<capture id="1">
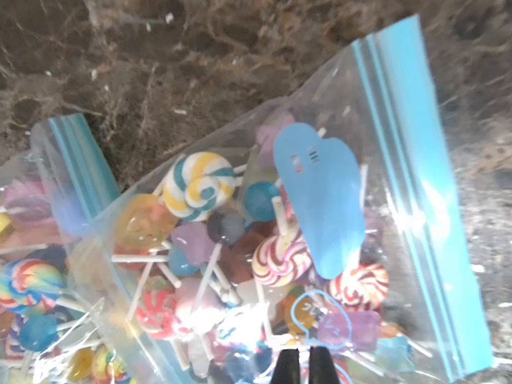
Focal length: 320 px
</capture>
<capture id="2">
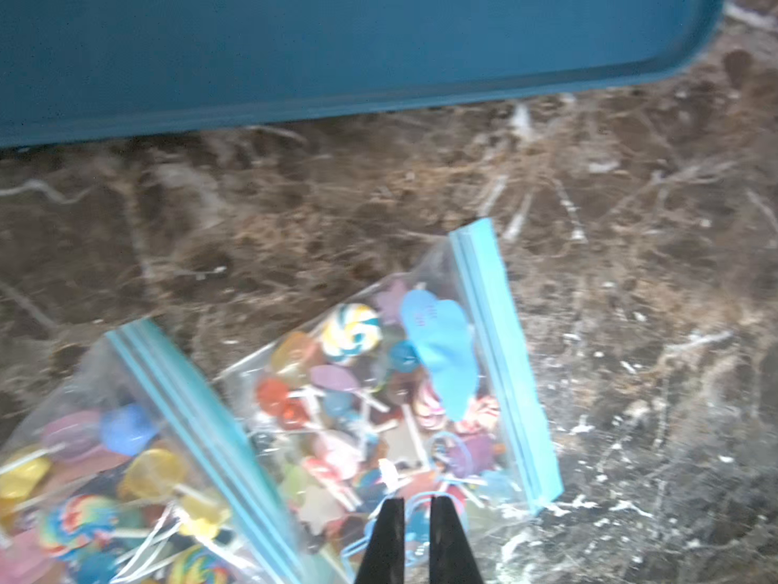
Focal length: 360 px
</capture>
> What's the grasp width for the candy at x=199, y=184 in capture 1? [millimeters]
~28 mm.
